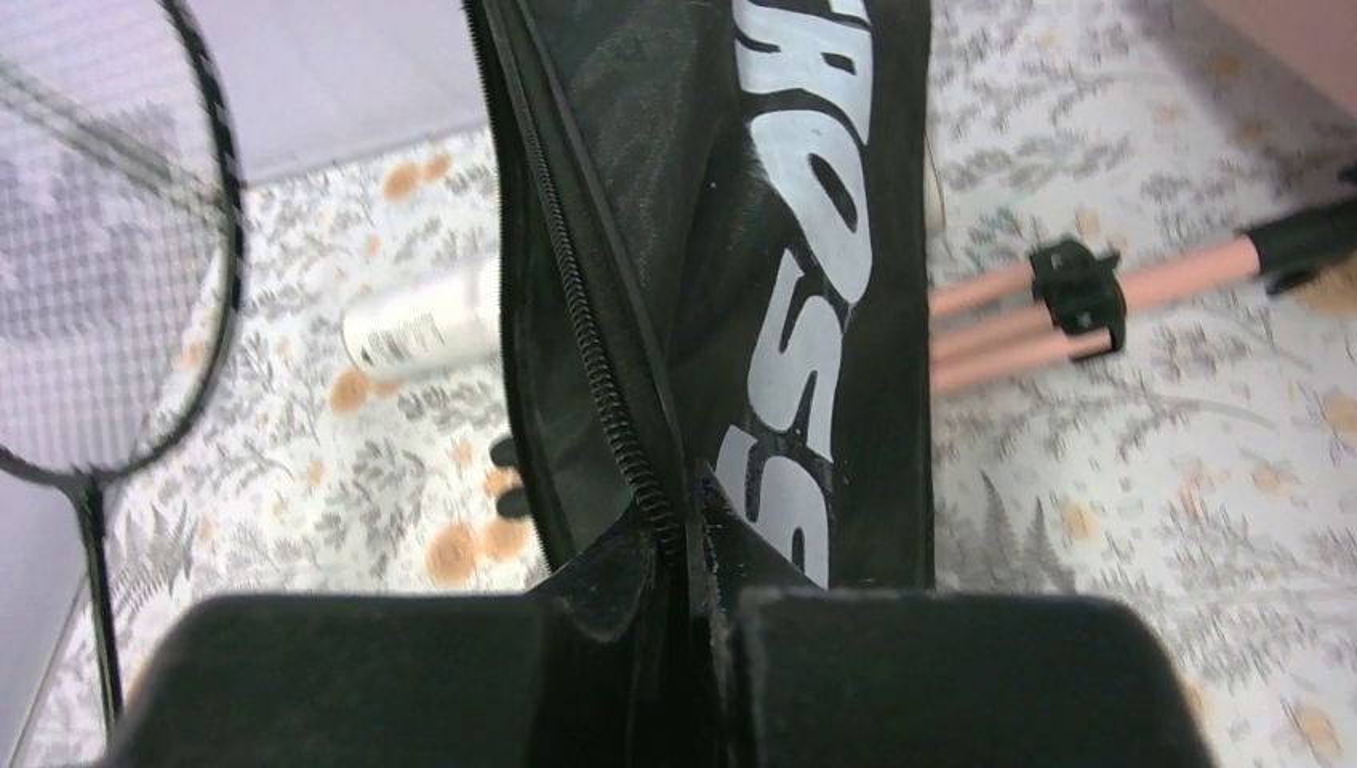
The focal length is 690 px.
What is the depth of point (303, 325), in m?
0.598
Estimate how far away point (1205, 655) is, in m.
0.285
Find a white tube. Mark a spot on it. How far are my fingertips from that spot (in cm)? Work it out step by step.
Where the fingertips would meet: at (681, 477), depth ≈ 14.9 cm
White tube: at (421, 328), depth ≈ 45.1 cm
Ahead = object depth - fingertip depth = 45.1 - 14.9 = 30.2 cm
Right of the fingertips ≈ -17.1 cm
Down from the fingertips ≈ -5.9 cm
Total distance = √(ahead² + right² + down²) = √(30.2² + (-17.1)² + (-5.9)²) = 35.2 cm
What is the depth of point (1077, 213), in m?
0.374
